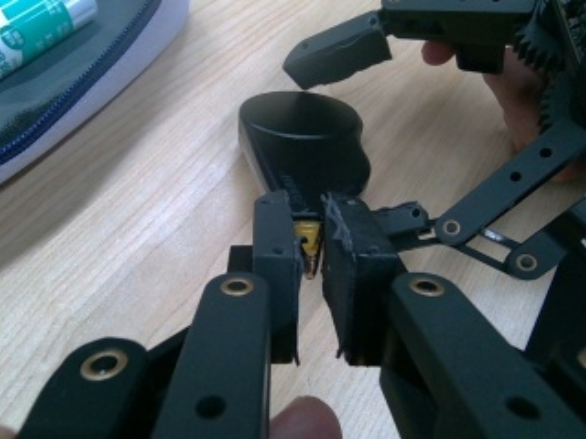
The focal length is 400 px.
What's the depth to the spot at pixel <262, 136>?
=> I'd estimate 12.1 cm.
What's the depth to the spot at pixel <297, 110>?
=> I'd estimate 13.5 cm.
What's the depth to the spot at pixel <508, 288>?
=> I'd estimate 17.3 cm.
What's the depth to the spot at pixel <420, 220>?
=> I'd estimate 13.1 cm.
